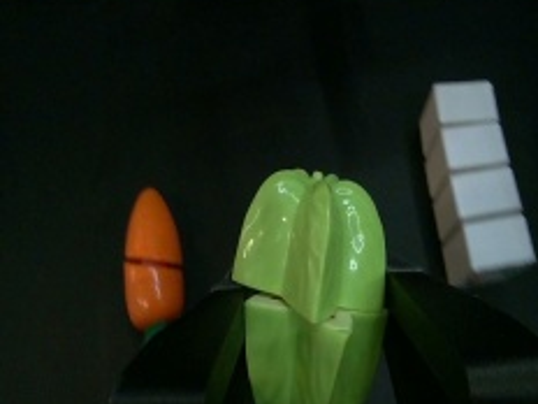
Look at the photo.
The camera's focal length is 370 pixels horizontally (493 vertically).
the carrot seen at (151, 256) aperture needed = 1.3 inches
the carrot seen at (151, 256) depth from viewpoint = 8.4 inches
